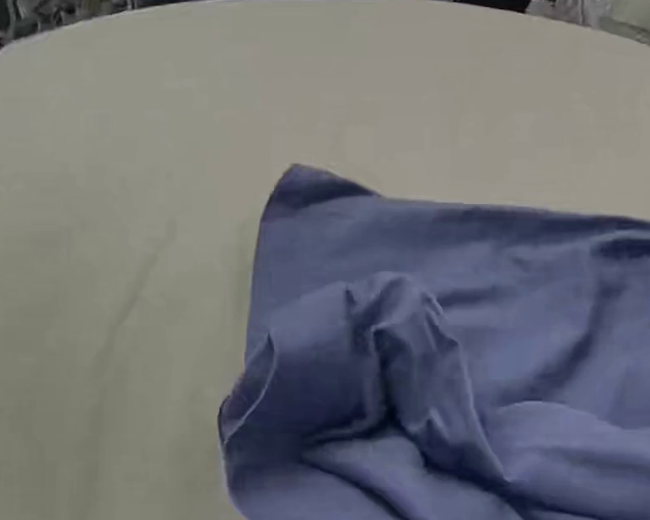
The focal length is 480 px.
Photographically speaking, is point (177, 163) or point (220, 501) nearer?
point (220, 501)

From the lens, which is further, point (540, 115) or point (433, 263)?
point (540, 115)

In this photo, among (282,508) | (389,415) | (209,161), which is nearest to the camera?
(282,508)

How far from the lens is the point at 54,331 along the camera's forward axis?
0.779 ft

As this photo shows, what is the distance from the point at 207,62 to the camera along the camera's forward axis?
57.8cm

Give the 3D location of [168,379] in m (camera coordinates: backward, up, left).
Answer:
(-0.209, -0.050, 0.073)

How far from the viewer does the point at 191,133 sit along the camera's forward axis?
0.406 meters

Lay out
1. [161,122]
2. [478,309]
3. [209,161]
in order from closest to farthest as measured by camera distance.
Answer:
[478,309] → [209,161] → [161,122]

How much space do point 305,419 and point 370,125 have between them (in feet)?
0.962

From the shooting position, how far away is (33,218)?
0.327m

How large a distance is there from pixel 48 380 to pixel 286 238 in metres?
0.141

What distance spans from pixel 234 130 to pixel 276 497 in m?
0.322

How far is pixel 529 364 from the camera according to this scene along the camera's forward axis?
0.631 ft

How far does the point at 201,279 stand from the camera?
259mm

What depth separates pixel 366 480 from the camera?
0.156 meters

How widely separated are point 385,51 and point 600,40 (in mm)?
596

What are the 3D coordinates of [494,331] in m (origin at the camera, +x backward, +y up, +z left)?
(-0.211, -0.032, -0.078)

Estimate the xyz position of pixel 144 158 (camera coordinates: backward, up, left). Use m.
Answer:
(-0.376, 0.086, 0.146)

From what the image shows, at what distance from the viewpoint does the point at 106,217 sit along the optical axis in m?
0.315

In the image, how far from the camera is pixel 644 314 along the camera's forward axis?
217mm

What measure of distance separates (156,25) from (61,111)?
1.416ft

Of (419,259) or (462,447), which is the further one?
(419,259)

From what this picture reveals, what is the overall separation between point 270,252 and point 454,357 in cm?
11.7
